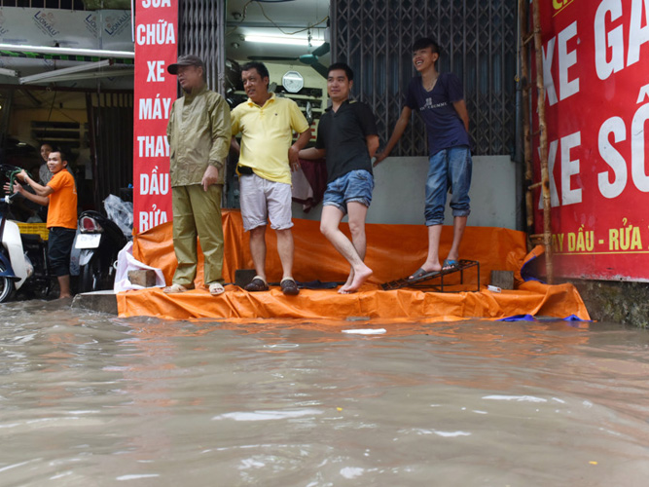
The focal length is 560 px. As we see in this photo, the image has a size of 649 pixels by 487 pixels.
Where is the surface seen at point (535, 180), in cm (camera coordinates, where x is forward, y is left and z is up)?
(473, -179, 53)

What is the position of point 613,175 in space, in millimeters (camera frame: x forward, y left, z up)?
(3608, -1876, 439)

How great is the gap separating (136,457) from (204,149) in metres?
3.12

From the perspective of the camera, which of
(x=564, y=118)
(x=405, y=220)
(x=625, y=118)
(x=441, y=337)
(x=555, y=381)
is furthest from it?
(x=405, y=220)

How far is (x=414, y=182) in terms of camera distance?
16.5ft

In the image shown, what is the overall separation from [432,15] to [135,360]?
418 centimetres

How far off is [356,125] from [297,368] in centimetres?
245

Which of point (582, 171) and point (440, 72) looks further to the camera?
point (440, 72)

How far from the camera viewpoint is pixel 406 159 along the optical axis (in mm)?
5029

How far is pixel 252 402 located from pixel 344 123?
112 inches

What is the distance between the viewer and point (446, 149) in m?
4.32

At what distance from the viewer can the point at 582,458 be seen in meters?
1.18

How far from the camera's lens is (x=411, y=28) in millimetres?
5107

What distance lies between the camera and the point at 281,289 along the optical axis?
3829mm

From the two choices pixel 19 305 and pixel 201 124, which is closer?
pixel 201 124

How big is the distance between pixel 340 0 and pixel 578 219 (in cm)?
289

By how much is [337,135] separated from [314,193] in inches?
39.3

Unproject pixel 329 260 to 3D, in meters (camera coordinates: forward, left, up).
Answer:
(4.79, -0.04, -0.15)

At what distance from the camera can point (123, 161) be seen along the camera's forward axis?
312 inches

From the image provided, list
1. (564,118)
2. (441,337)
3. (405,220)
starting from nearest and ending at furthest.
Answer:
(441,337) → (564,118) → (405,220)

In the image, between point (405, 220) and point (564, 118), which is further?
point (405, 220)

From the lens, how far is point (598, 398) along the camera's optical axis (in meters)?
1.65

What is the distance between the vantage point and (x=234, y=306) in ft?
12.7
